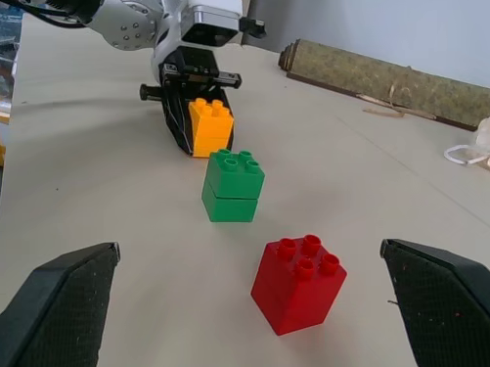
Determine whether the red cube at (300, 277) is narrower than 8.7 centimeters.
a) No b) Yes
b) Yes
Check which of the red cube at (300, 277) and the green cube at (235, 176) is farther from the camera.
a) the red cube b) the green cube
b) the green cube
